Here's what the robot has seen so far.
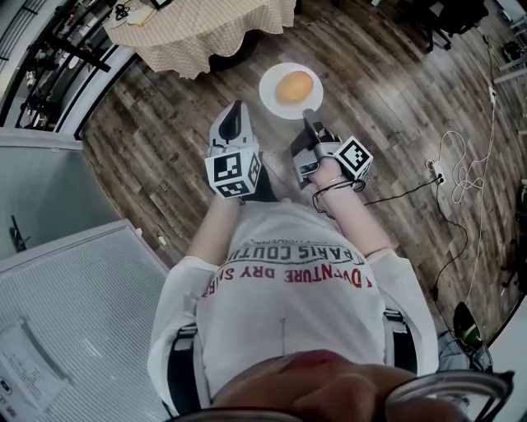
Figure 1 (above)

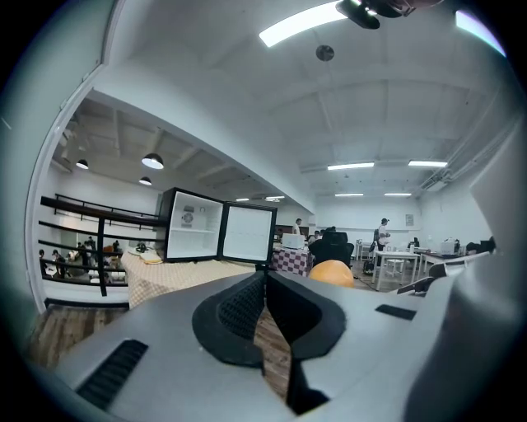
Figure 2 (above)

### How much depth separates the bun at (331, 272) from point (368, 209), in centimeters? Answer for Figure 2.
474.8 centimetres

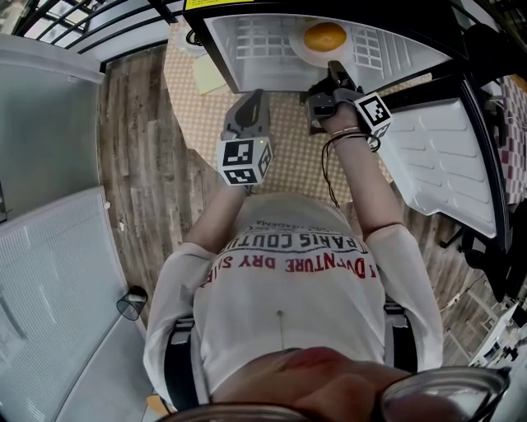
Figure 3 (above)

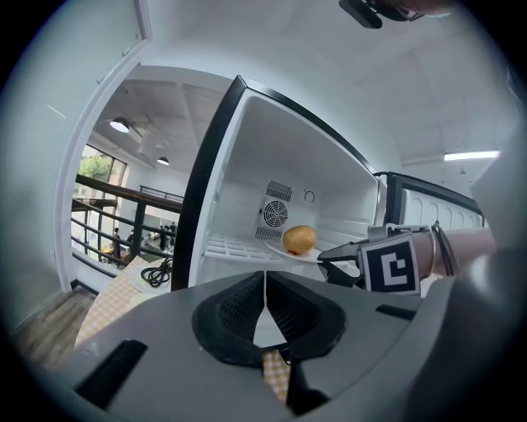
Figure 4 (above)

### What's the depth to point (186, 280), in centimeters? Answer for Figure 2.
52.1 centimetres

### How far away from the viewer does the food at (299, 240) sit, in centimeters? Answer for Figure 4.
25.9 centimetres

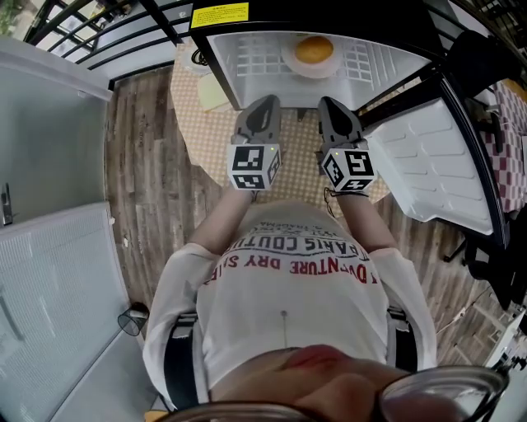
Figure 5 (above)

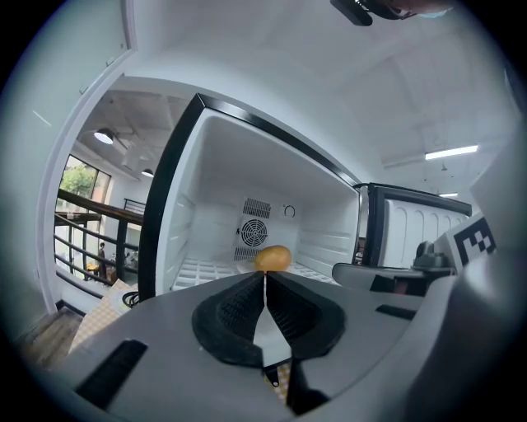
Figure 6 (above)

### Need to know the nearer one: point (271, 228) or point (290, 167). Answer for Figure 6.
Point (290, 167)

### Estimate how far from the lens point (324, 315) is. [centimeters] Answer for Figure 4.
4.6 centimetres

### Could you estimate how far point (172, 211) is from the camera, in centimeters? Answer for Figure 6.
11.3 centimetres

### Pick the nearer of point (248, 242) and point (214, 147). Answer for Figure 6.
Point (214, 147)

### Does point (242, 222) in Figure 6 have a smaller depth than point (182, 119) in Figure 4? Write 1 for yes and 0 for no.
1

